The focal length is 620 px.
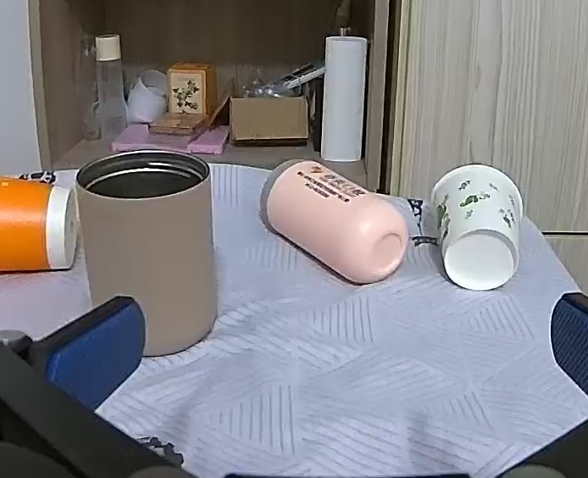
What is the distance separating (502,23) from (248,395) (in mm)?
568

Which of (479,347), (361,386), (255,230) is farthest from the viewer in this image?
(255,230)

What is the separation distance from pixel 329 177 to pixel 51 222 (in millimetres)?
202

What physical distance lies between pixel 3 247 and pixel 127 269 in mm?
137

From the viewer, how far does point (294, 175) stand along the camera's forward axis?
1.545 feet

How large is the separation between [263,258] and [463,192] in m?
0.155

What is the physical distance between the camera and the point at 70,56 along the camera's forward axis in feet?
2.951

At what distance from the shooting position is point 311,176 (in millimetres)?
466

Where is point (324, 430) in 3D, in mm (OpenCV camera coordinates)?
(14, 95, 302)

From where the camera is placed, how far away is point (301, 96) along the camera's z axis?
989mm

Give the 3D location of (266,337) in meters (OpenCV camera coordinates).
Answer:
(-0.017, 0.059, 0.376)

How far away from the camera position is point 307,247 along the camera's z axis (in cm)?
45.7

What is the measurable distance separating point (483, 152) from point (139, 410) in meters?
0.587

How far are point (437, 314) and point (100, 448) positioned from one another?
35.7 centimetres

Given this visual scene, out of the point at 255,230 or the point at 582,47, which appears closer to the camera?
the point at 255,230

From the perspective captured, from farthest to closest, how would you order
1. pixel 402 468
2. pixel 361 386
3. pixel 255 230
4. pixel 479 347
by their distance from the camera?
pixel 255 230, pixel 479 347, pixel 361 386, pixel 402 468

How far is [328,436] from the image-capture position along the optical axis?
0.978 ft

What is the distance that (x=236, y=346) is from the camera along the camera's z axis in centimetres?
36.7

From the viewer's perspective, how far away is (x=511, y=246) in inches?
16.39

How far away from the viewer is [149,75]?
103.8cm

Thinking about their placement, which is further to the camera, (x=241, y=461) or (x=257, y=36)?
(x=257, y=36)

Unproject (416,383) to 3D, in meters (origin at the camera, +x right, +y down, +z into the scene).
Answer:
(0.066, 0.080, 0.337)

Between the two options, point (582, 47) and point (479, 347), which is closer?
point (479, 347)
